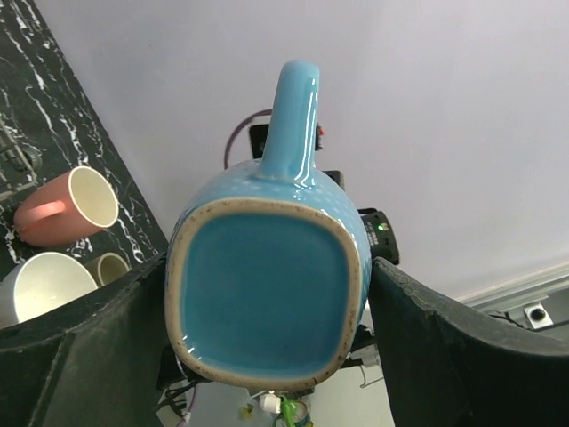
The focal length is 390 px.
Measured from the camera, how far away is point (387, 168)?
74.6cm

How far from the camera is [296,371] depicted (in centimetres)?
10.6

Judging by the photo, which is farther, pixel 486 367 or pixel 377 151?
pixel 377 151

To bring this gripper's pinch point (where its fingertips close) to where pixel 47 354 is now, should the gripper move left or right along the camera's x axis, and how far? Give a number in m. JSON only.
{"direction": "left", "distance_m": 0.035}

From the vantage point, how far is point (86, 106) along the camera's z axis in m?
0.718

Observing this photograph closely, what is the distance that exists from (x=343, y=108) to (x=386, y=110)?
0.078 meters

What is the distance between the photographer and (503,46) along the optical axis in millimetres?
662

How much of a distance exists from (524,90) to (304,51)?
1.294ft

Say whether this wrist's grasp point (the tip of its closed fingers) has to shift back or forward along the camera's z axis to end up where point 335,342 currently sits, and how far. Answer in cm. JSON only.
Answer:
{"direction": "back", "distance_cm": 4.5}

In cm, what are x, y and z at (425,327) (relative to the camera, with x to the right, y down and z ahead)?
(3.3, 2.7, 9.1)

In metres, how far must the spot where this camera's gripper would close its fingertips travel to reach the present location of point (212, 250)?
0.053

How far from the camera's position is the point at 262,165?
10.9 centimetres

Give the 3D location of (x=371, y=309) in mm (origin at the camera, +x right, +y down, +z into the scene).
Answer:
(32, 35, 141)

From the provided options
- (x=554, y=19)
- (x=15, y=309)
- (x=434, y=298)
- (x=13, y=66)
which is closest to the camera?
(x=434, y=298)

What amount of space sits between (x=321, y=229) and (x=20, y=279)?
0.401 m

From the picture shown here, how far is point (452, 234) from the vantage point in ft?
2.544

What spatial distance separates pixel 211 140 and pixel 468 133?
491 mm

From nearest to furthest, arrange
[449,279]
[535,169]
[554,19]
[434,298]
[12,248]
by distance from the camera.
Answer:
[434,298], [12,248], [554,19], [535,169], [449,279]

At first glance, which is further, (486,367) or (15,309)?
(15,309)

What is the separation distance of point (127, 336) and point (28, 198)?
456 mm

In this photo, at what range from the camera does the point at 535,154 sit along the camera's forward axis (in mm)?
712

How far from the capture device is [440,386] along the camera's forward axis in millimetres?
82

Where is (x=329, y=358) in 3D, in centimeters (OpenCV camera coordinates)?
(1.2, 4.0, 10.5)

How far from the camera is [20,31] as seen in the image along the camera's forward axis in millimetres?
618

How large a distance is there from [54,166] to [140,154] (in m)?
0.225

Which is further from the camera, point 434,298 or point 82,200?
point 82,200

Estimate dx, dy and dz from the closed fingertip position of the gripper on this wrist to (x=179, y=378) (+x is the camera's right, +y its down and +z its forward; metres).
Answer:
(-0.155, 0.231, 0.426)
